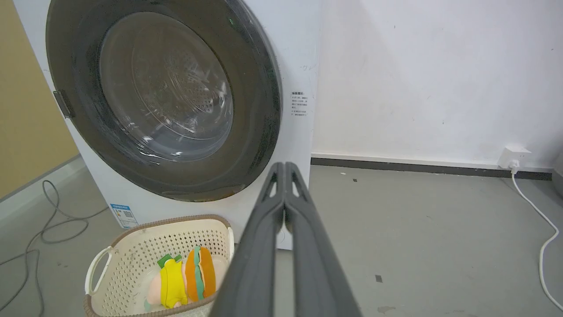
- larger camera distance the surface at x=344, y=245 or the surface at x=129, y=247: the surface at x=344, y=245
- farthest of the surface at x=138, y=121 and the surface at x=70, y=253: the surface at x=70, y=253
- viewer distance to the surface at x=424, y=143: 935 mm
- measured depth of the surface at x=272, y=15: 342 mm
